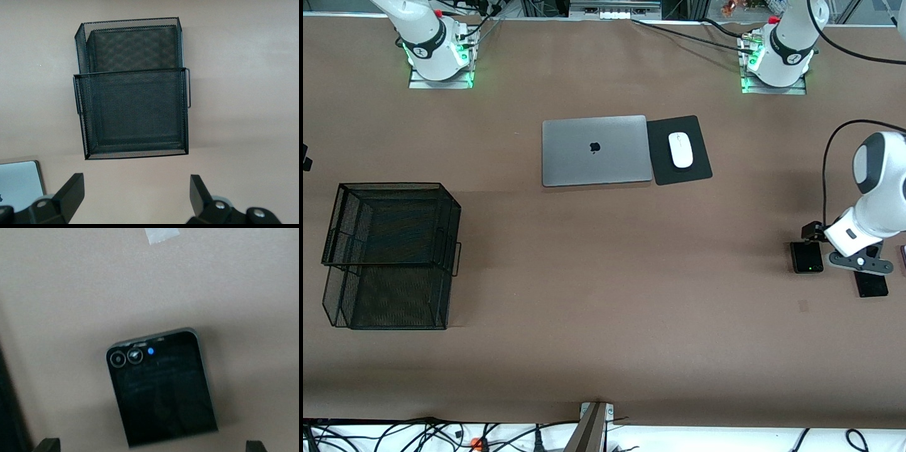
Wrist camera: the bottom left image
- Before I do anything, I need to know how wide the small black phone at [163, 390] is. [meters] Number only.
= 0.069
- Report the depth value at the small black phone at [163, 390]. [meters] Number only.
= 0.235
